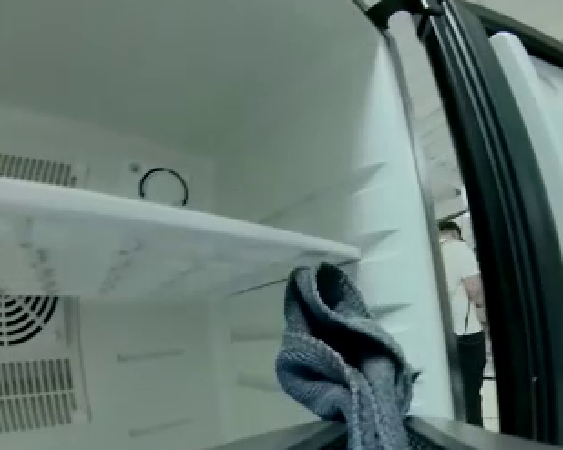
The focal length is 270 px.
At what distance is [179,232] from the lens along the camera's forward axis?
9.6cm

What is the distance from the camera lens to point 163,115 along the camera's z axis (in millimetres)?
252

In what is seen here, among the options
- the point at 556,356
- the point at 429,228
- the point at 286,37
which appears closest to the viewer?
the point at 556,356

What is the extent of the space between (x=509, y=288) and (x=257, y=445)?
11.9 centimetres

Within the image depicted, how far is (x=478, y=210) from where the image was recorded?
11.0 centimetres

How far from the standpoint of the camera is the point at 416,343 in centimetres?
11.2

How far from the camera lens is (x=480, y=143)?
0.11 metres

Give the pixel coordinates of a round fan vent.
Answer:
(6, 321)

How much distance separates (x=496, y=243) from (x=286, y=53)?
0.19m

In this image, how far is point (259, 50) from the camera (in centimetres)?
19.5

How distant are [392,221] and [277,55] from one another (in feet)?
0.50

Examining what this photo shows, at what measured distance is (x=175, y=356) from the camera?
229 millimetres

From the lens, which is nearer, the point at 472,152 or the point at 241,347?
the point at 472,152

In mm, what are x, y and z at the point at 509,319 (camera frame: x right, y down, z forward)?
(98, 39, 88)

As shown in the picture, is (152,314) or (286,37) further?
(152,314)

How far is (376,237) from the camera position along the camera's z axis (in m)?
0.14

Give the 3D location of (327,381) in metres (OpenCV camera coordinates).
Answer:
(0.015, 0.059, 0.093)

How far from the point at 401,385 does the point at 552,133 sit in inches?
5.89
